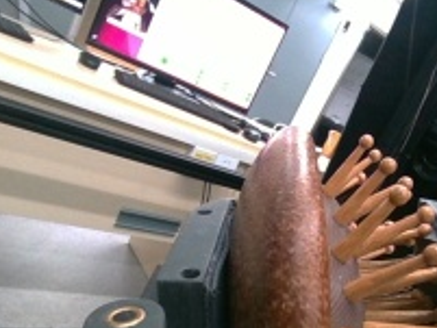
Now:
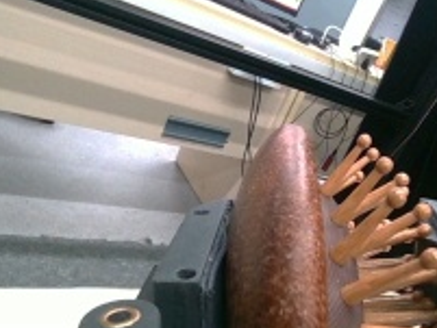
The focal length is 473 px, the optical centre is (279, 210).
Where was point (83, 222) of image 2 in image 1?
[29, 311]
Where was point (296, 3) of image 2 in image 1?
[247, 102]
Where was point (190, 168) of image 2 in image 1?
[142, 251]
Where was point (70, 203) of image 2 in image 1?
[17, 290]
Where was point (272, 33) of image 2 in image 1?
[222, 133]
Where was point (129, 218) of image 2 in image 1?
[77, 305]
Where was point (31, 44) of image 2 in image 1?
out of view
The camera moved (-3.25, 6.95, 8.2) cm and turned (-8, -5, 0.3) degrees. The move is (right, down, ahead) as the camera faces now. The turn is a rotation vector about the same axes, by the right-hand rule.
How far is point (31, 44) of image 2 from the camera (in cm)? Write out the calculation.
In image 1: out of view, so can't triangulate
Depth ~ 110.3 cm
